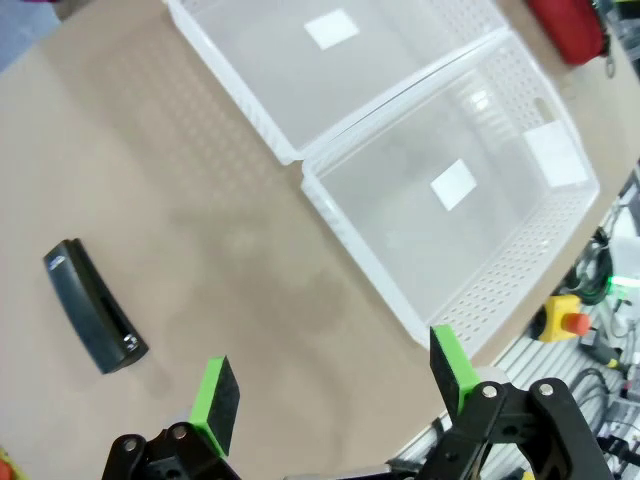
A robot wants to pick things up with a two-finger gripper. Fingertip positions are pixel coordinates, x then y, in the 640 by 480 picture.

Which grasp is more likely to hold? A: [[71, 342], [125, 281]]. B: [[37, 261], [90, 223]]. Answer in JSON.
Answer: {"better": "A", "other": "off_balance"}

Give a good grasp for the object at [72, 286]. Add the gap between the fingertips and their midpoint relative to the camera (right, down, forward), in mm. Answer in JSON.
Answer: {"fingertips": [[70, 328], [111, 269]], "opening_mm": 68, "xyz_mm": [-194, 46, 262]}

